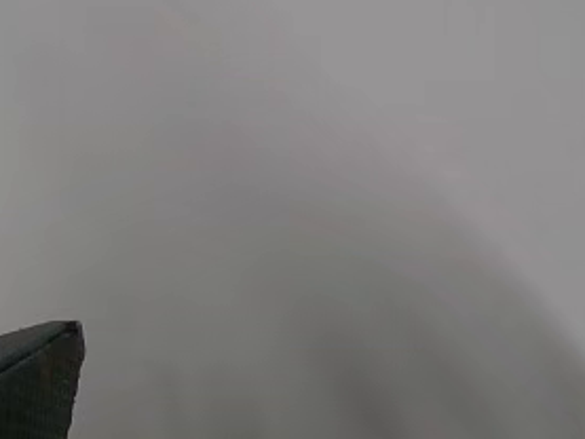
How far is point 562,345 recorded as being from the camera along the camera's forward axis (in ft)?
0.524

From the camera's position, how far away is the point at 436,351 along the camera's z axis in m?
0.159

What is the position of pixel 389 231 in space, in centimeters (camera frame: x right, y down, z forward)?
(2.1, 0.3, 17.8)

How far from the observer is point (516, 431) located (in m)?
0.148

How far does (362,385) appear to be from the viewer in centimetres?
15.4

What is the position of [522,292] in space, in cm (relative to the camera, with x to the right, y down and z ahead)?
(4.7, 1.5, 16.8)

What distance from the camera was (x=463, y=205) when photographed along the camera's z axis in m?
0.183

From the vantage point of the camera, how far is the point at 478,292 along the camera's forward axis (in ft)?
0.552

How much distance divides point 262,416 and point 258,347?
1.5 cm

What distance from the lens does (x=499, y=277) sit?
17.1 centimetres

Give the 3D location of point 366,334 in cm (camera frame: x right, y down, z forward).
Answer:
(1.4, 2.3, 16.1)

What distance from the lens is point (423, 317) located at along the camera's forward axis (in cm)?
16.4

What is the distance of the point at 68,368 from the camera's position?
0.320 feet
